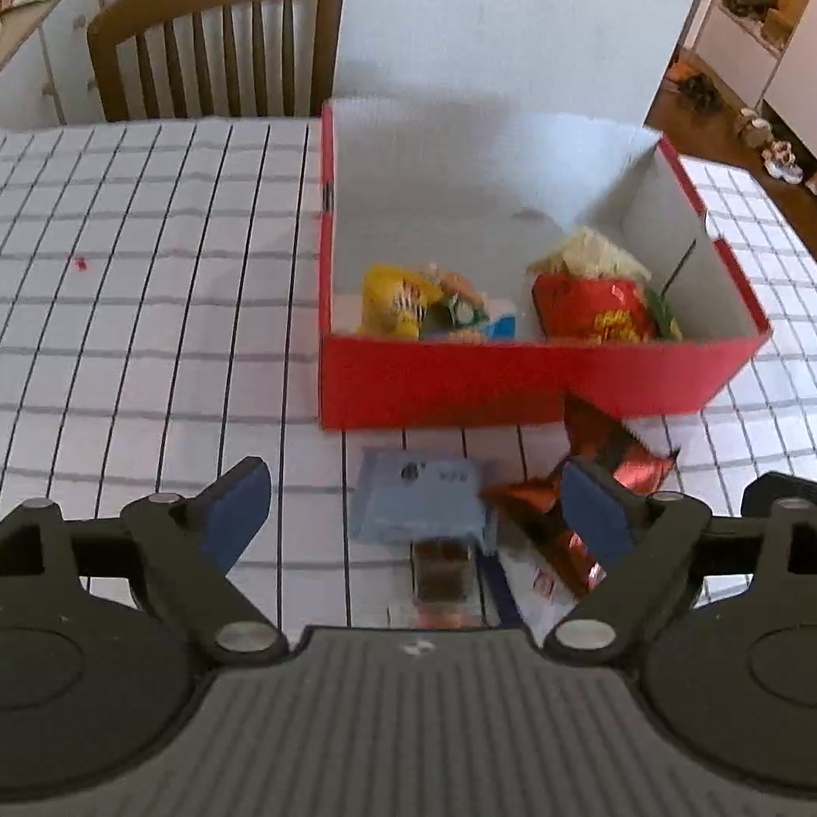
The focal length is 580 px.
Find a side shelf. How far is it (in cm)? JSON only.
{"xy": [6, 53], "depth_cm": 56.9}
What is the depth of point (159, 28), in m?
0.778
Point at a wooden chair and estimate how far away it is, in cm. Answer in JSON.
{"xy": [223, 38], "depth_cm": 86.9}
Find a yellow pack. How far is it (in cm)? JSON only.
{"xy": [393, 297], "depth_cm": 36.1}
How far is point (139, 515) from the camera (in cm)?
8.6
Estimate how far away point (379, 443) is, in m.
0.356
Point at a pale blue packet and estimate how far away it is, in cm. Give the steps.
Pixel: (420, 497)
Edges: (349, 494), (485, 504)
Size in pixels = sqrt((485 - 349)**2 + (504 - 494)**2) = 136 px
True size ~ 8.0 cm
Distance = focal length * true size / size in pixels = 580 * 8.0 / 136 = 34.1 cm
